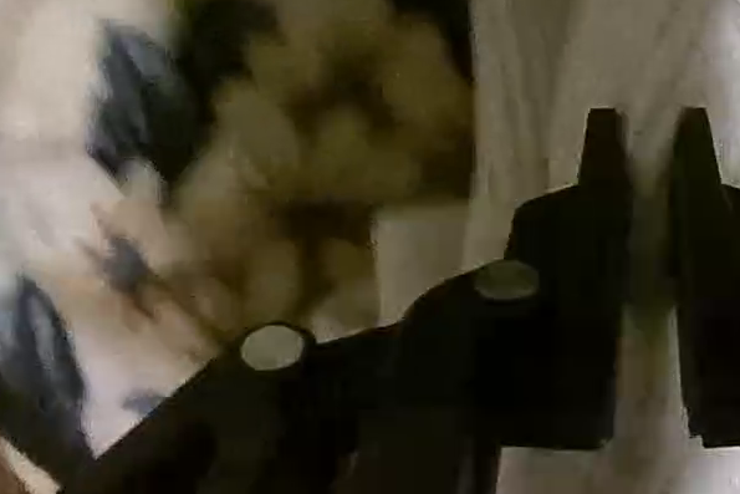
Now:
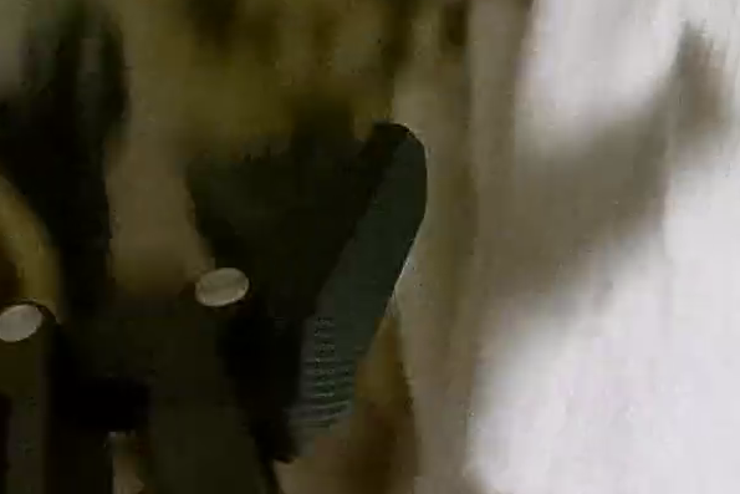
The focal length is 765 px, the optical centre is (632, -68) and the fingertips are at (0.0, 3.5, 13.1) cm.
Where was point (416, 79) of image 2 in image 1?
[331, 305]
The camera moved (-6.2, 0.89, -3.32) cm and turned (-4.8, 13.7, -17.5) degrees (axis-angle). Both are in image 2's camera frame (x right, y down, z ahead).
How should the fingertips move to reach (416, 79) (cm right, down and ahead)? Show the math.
In image 1: (331, 305)
Lens distortion: too large to triangulate
Depth by eye: about 15.2 cm
Right of the camera: about -4.5 cm
Down from the camera: about 3.0 cm
From the fingertips = (right, down, depth) - fingertips = (-4.5, 3.0, 15.2) - (0.0, 3.5, 13.1) = (-4.5, -0.5, 2.1) cm
If I closed now, would that point be between the fingertips? no
